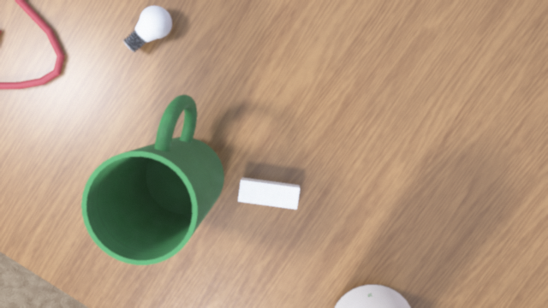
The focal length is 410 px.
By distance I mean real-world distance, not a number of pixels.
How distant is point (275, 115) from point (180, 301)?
189 millimetres

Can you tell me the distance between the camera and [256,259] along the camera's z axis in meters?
0.36

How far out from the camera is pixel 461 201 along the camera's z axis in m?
0.35

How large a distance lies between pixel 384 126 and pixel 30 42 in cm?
30.9

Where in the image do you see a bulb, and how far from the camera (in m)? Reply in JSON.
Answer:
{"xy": [149, 27], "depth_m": 0.317}

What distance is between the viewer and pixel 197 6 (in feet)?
1.10

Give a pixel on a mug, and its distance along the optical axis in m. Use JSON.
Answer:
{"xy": [152, 194], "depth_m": 0.353}

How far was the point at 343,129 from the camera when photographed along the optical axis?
1.136ft

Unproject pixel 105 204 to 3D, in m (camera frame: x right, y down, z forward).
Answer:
(-0.112, 0.034, 0.271)

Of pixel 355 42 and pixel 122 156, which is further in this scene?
pixel 355 42

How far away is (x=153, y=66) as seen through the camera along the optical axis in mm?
344

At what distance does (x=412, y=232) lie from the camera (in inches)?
14.00

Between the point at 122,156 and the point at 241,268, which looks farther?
the point at 241,268

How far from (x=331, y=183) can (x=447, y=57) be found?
142 mm

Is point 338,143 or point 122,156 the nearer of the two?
point 122,156

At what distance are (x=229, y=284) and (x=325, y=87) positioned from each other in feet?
0.64

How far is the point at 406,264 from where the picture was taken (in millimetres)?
359

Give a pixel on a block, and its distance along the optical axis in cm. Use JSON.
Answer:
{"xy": [269, 193], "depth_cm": 34.2}

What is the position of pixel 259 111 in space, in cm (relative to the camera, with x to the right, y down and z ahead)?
(-1.2, -3.6, 34.6)

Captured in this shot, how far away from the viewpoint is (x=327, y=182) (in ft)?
1.16
